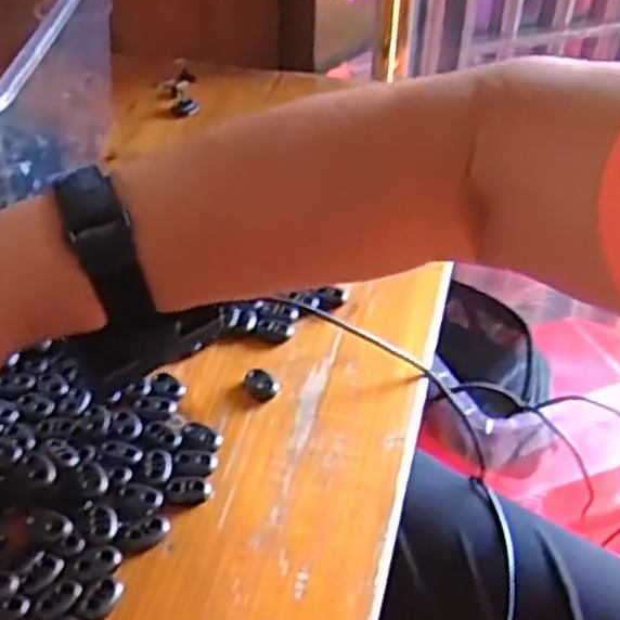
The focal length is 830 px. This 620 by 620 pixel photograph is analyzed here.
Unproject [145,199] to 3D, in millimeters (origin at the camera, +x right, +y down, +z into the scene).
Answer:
(-68, -43, 337)

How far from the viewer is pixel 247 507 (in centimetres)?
38.1

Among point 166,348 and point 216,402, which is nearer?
point 166,348

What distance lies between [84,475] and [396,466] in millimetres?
153

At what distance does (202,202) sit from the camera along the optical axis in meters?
0.337

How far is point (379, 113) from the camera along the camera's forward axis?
0.334m

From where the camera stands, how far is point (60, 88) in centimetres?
67.3

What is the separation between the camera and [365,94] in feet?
1.125

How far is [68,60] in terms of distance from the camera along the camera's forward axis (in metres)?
0.667

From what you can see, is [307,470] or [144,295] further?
[307,470]

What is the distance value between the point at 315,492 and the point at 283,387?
2.84 inches

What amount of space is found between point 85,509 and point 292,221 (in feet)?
0.534

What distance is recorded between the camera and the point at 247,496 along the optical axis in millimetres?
386

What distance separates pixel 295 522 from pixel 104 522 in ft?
0.287

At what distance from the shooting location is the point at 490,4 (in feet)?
2.624

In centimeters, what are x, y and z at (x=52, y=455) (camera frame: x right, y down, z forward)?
(-12.6, 7.1, 38.8)

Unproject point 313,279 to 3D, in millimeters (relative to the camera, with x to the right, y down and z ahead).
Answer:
(0, -12, 366)

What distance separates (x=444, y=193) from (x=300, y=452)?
152mm

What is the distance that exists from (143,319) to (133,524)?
0.094 m

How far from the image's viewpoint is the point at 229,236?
0.344 m
